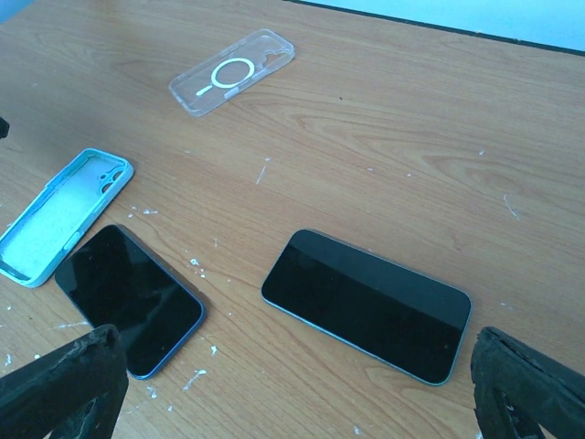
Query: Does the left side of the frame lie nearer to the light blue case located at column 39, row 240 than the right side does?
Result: Yes
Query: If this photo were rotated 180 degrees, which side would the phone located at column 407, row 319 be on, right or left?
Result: Left
